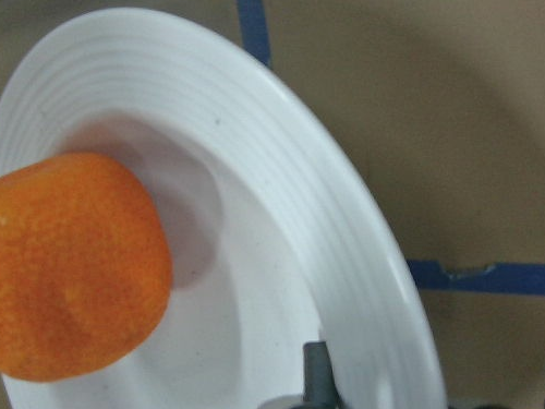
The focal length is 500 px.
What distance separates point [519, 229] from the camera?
About 137 millimeters.

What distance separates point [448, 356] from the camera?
About 157 millimeters.

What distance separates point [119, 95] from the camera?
About 153 millimeters.

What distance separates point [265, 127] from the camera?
About 124 millimeters.

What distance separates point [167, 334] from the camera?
About 208 millimeters.

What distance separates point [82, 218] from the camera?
About 165 millimeters.

